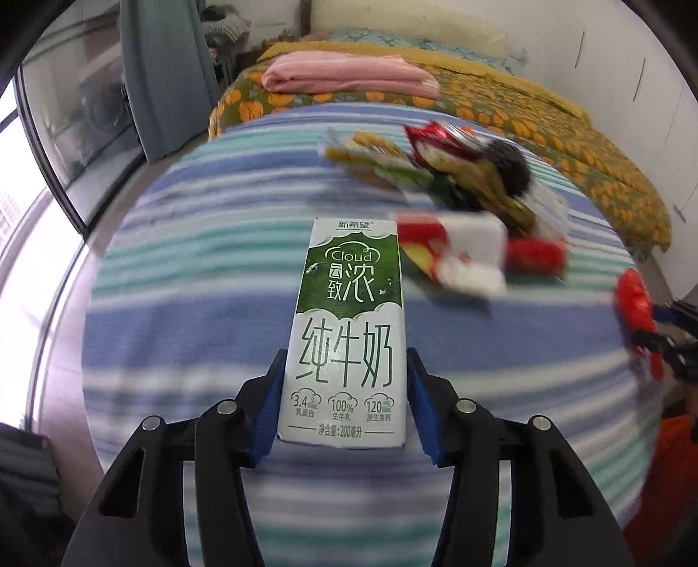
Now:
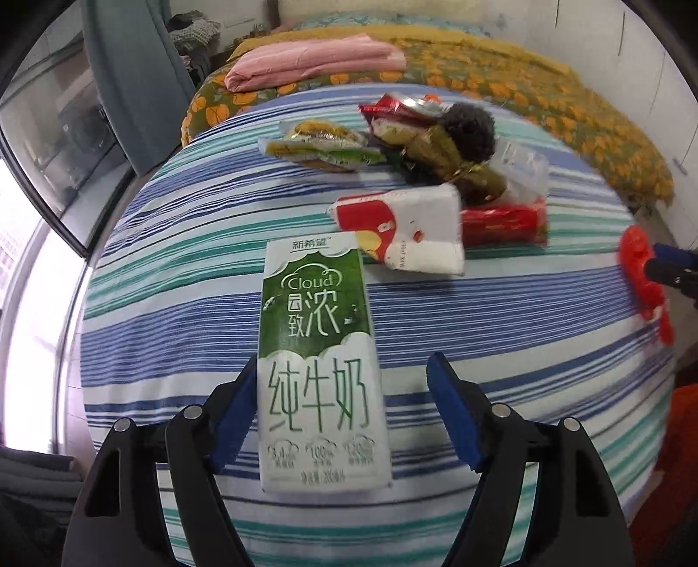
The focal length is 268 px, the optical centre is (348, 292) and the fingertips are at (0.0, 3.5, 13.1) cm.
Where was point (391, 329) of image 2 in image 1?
[433, 337]
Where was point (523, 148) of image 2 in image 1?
[549, 189]
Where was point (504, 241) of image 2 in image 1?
[532, 272]
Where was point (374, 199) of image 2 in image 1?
[432, 218]
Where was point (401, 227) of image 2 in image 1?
[453, 249]
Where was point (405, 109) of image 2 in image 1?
[451, 139]
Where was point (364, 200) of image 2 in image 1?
[421, 218]
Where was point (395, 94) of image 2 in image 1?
[440, 122]
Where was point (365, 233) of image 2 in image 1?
[419, 247]
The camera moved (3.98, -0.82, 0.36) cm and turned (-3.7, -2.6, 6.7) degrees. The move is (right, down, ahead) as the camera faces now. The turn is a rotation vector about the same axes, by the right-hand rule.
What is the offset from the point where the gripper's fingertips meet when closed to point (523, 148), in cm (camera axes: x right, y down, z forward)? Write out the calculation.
Match in image 1: (549, 189)
Lens distortion: too large to triangulate
Depth by eye ≈ 19.6 cm
Right of the camera ≈ 17.5 cm
Down from the camera ≈ -14.5 cm
From the fingertips = (right, down, depth) − fingertips = (17.5, -14.5, 19.6) − (0.0, 3.5, 13.1) = (17.5, -18.0, 6.5) cm
Is that point where the fingertips would close? no
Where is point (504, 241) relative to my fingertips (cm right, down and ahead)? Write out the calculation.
Match in image 1: (532, 272)
Lens distortion: too large to triangulate
Depth by eye ≈ 16.5 cm
Right of the camera ≈ 11.2 cm
Down from the camera ≈ -3.7 cm
From the fingertips = (right, down, depth) − fingertips = (11.2, -3.7, 16.5) − (0.0, 3.5, 13.1) = (11.2, -7.2, 3.4) cm
Is that point where the fingertips would close? no
